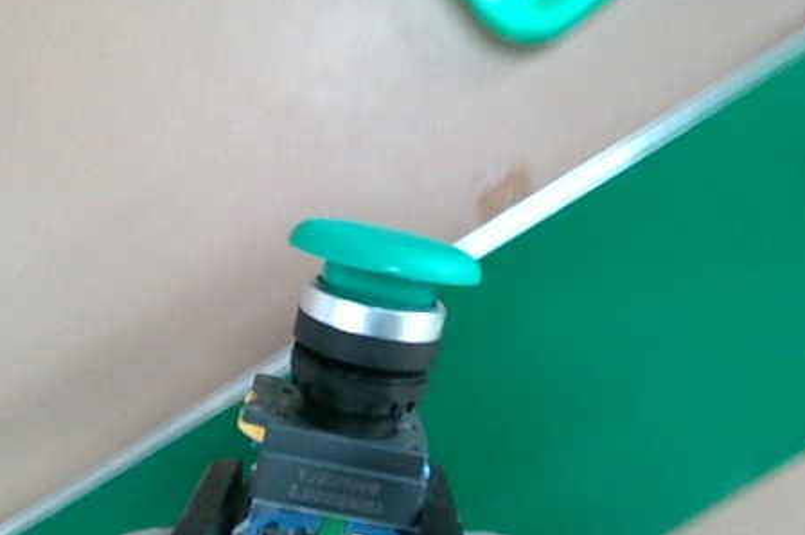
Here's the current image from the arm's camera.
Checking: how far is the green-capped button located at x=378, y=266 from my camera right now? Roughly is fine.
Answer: 14cm or so.
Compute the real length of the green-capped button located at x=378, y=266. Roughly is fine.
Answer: Around 4cm, longest side.
